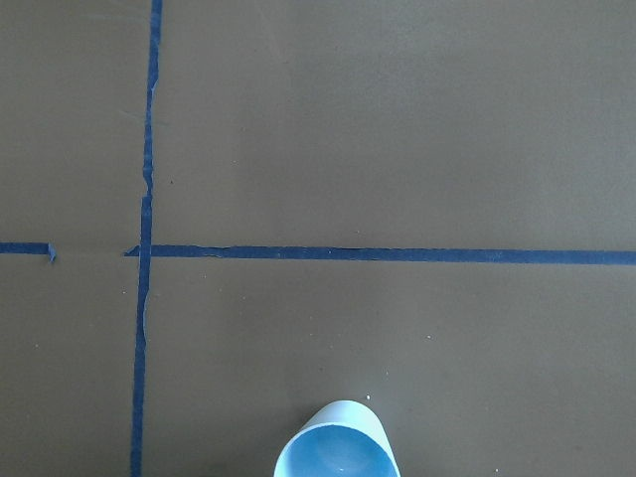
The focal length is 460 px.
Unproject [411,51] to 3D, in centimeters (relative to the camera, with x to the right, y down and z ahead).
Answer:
(7.2, -14.5, 35.9)

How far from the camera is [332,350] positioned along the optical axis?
35.8cm

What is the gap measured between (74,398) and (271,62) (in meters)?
0.325

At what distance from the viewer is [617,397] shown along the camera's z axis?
32.9cm

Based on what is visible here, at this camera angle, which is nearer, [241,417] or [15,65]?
[241,417]

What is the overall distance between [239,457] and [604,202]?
33.9cm

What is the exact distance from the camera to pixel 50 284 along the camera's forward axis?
39.2 centimetres

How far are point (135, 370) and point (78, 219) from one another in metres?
0.137

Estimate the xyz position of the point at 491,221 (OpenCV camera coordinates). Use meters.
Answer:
(0.129, -0.012, 0.346)

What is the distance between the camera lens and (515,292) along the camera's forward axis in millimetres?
342

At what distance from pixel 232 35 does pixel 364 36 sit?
10.9cm

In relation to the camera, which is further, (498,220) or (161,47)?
(161,47)

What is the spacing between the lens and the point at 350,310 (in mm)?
357

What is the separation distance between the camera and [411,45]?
35.9 cm

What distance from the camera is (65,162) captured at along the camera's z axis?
0.395 m

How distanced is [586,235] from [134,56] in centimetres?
38.8

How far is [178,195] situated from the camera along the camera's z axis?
0.380m

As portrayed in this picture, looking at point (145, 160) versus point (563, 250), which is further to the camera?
point (145, 160)

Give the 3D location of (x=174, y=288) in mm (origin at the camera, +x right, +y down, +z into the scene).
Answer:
(-119, 42, 377)

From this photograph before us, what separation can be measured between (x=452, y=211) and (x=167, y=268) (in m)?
0.233

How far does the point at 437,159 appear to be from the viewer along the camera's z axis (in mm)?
353
